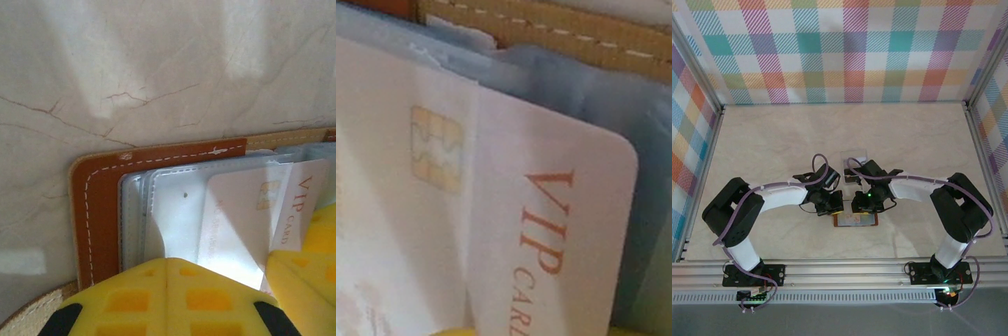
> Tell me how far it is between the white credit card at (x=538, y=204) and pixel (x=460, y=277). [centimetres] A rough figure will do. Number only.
2
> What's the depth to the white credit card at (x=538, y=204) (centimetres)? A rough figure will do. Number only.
8
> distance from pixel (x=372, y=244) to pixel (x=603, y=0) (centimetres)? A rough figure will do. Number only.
5
